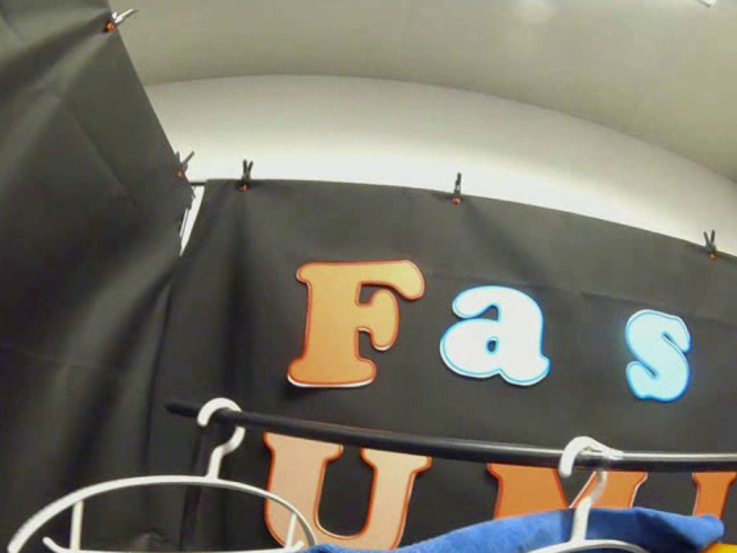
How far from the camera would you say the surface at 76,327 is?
61.0 cm
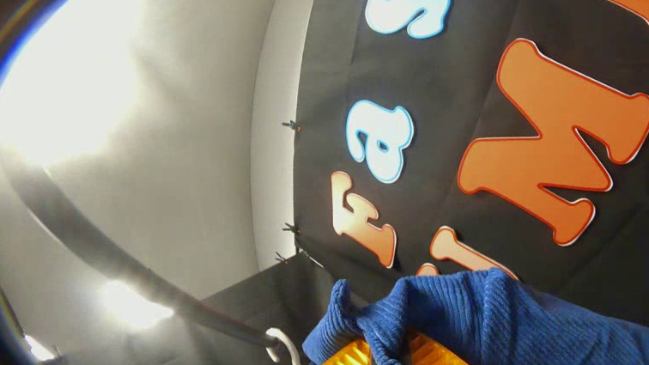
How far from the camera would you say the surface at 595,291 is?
32.7 cm
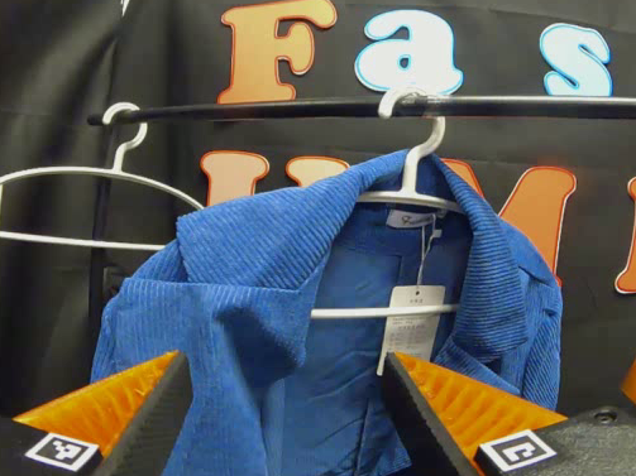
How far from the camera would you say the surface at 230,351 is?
22.7 cm
